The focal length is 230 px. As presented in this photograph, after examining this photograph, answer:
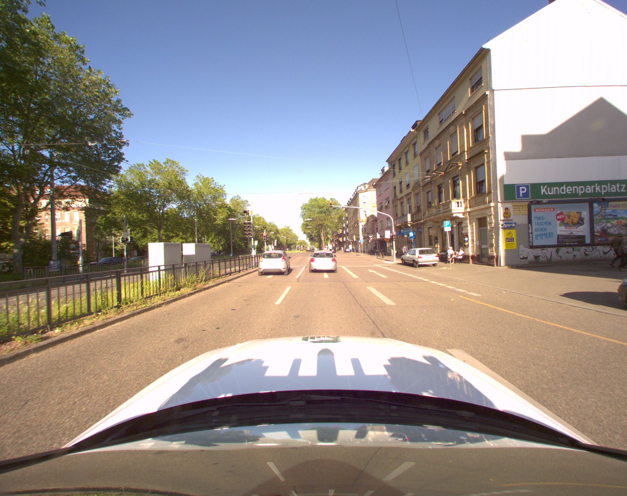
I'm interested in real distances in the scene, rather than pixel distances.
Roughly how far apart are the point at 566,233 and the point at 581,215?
150cm

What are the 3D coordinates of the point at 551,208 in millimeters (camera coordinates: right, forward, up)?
(14732, 14790, 2350)

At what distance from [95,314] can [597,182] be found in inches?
984

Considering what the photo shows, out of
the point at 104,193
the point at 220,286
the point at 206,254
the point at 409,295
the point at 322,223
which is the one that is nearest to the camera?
the point at 409,295

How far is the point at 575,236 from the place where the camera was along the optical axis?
582 inches

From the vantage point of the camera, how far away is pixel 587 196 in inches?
585

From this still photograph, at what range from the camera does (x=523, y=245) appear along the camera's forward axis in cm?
1483

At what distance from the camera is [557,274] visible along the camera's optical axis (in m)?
11.0

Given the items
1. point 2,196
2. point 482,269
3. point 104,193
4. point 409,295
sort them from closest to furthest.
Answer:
point 409,295 < point 482,269 < point 2,196 < point 104,193

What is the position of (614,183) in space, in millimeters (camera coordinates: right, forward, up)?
(18760, 14863, 3957)

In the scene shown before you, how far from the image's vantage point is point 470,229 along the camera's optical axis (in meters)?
17.6

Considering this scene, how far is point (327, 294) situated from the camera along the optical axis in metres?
7.73

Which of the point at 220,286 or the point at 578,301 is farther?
the point at 220,286

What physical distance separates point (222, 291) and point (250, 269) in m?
7.88

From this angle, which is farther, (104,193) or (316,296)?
(104,193)

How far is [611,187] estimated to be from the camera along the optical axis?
584 inches

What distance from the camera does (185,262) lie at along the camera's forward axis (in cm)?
970

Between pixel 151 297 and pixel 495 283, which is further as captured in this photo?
pixel 495 283

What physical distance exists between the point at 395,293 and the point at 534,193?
13.9 meters

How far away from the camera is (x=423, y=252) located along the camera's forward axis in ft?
56.5

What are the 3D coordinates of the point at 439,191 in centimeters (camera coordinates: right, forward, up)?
(1133, 2191, 511)

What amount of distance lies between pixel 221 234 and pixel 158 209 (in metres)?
19.4

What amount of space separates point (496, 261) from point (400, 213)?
17.8 m
